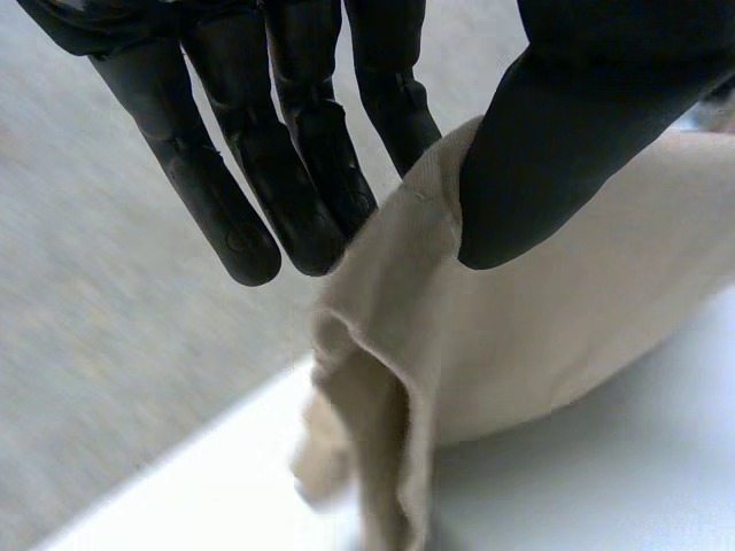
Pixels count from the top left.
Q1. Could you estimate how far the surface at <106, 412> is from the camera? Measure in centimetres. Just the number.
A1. 54.5

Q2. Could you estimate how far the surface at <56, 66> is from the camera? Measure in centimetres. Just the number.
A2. 49.3

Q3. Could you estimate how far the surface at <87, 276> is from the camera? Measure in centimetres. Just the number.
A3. 51.9

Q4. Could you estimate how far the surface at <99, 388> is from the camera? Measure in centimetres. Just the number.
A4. 53.9

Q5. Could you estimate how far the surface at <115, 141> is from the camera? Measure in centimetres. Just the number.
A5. 51.2

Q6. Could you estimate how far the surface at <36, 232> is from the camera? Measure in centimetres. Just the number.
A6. 49.4

